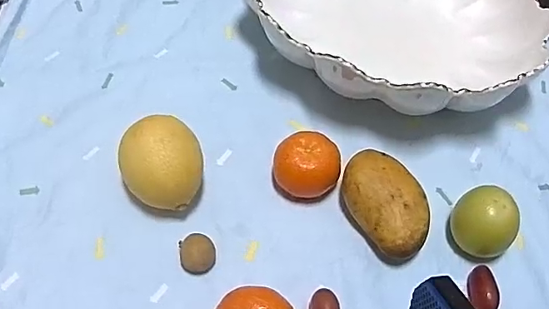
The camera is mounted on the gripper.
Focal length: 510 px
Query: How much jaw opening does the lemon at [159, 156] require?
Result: 2.1 in
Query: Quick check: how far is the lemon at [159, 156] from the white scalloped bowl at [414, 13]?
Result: 11.8 in
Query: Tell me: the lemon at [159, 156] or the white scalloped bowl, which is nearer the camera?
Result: The lemon
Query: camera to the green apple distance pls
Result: 11.1 in
